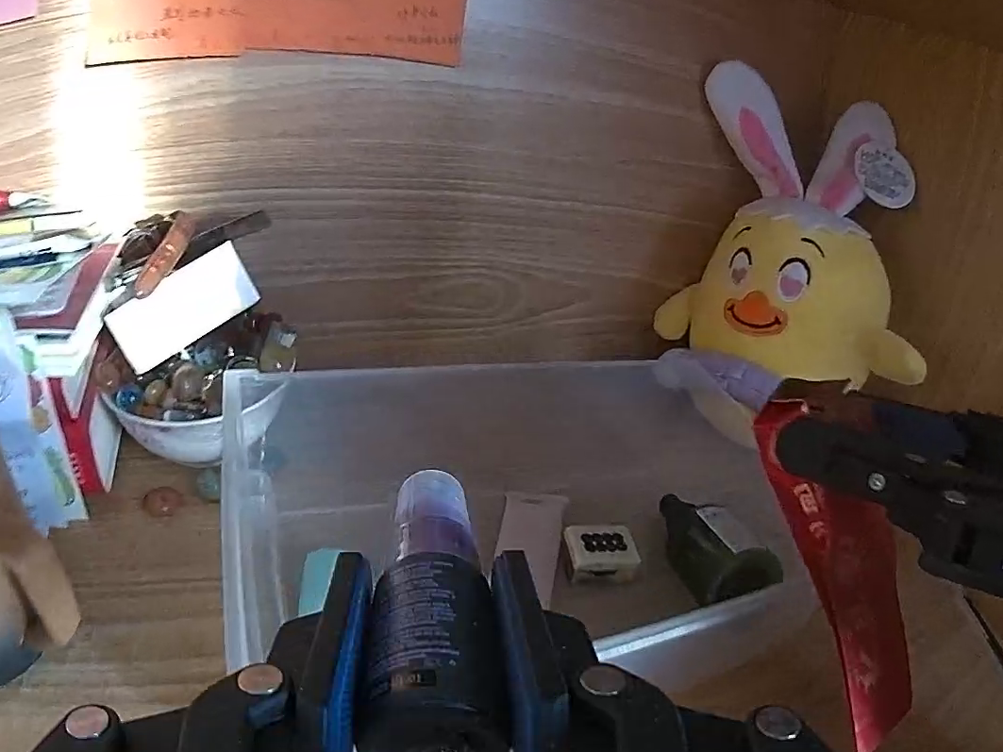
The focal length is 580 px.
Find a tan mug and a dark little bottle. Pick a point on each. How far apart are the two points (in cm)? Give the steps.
Tan mug: at (1, 604), depth: about 16.1 cm
Dark little bottle: at (431, 697), depth: about 7.6 cm
Difference in the image plane: about 16.0 cm
Depth difference = 16.1 - 7.6 = 8.5 cm
Distance = sqrt(difference in the image plane^2 + depth difference^2) = sqrt(16.0^2 + 8.5^2) = 18.1 cm
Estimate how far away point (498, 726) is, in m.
0.077
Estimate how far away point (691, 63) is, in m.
0.314
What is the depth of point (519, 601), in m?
0.096
